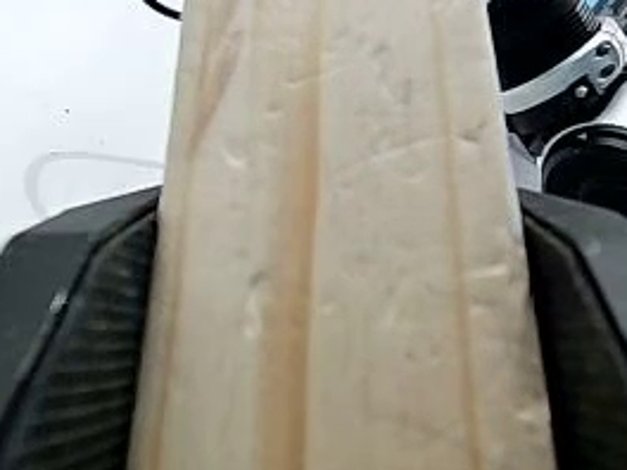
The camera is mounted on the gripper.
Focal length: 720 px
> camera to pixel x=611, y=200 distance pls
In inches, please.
12.9 inches
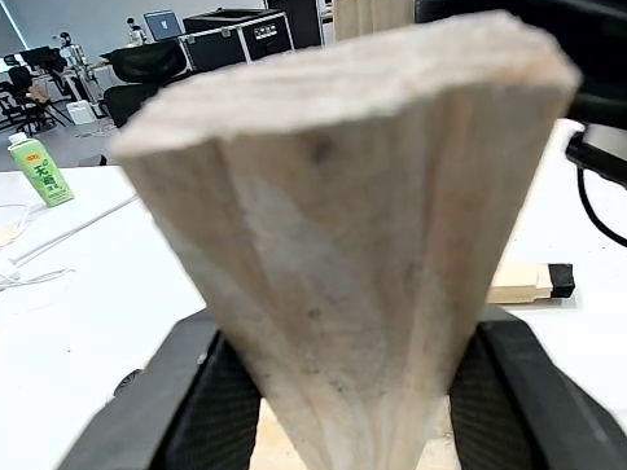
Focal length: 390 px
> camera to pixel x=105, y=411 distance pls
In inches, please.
2.2 inches
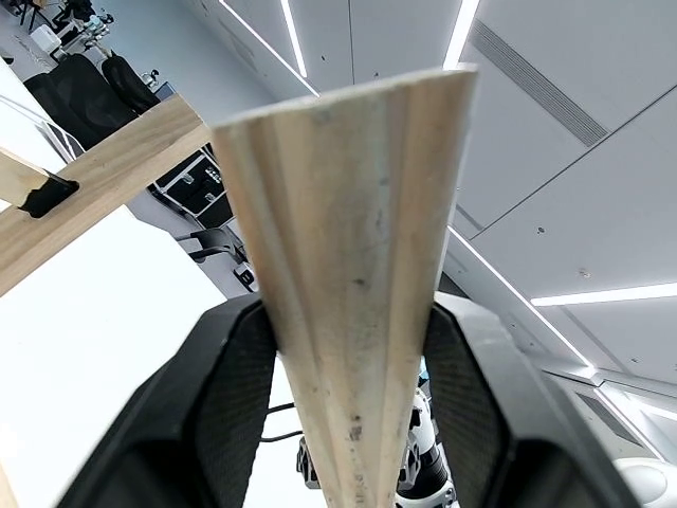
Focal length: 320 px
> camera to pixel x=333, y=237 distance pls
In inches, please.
2.6 inches
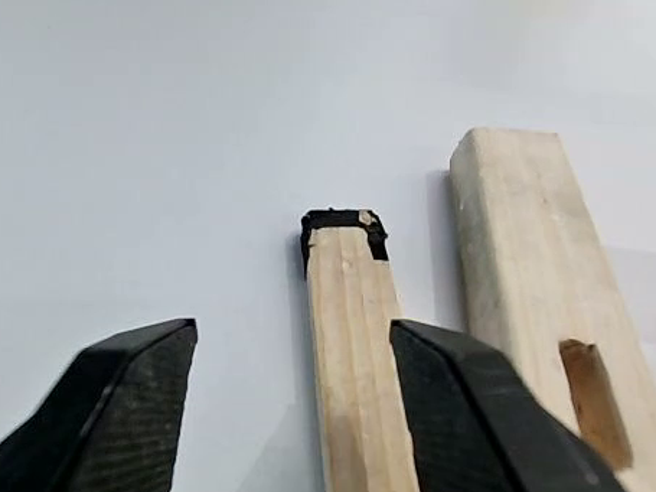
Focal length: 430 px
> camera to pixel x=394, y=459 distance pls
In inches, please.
4.0 inches
